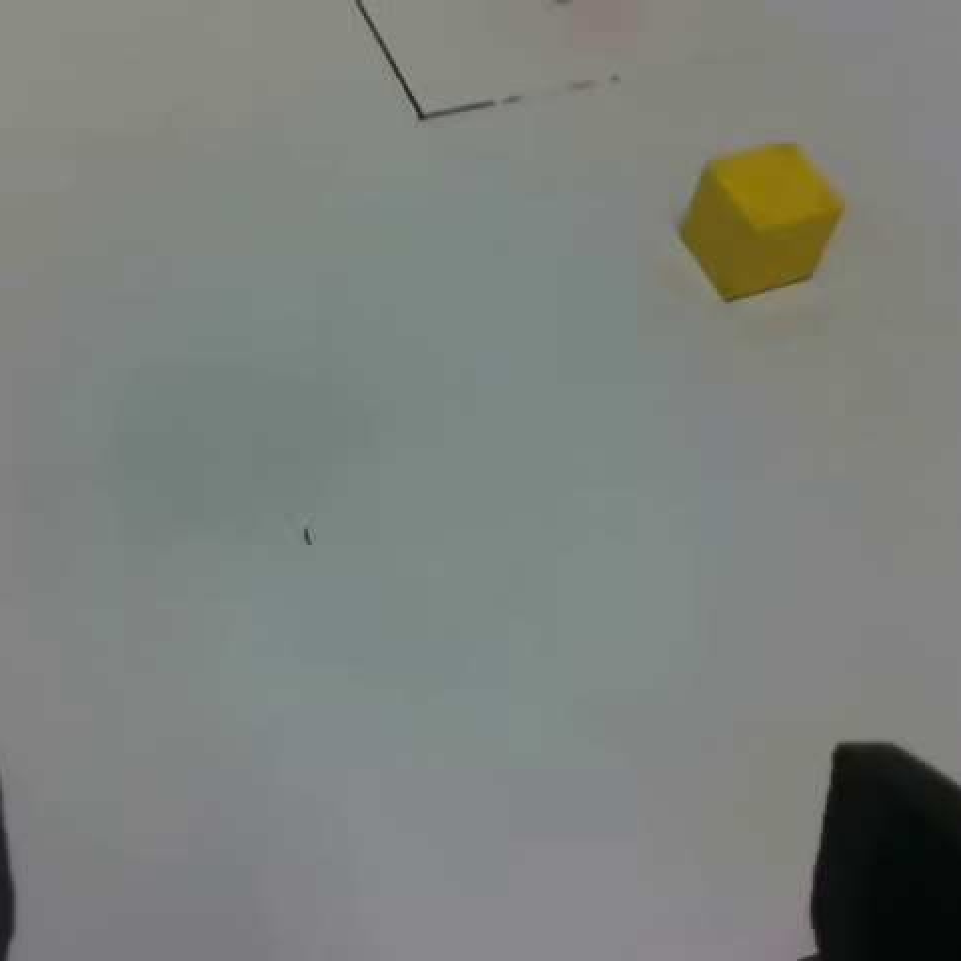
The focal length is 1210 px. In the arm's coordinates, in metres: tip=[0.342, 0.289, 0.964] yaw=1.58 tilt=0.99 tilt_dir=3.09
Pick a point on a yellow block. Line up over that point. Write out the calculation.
Yellow block: at (761, 219)
Spot straight below the gripper: below the picture
Offset right in the picture ≈ 0.151 m
Offset up in the picture ≈ 0.284 m
Picture right, in the arm's axes = (cos(yaw), sin(yaw)) = (cos(1.58), sin(1.58)) = (-0.009, 1.000)
Picture up, in the arm's axes = (-sin(yaw), cos(yaw)) = (-1.000, -0.009)
Move = offset right · picture right + offset up · picture up = 0.151 · (-0.009, 1.000) + 0.284 · (-1.000, -0.009) = (-0.285, 0.148) m
New position = tip + move = (0.342, 0.289) + (-0.285, 0.148) = (0.057, 0.437) m
Length of the move = √((-0.285)² + 0.148²) = 0.321 m
Already lined up (within 0.02 m)? 0.321 ≥ 0.02, so no
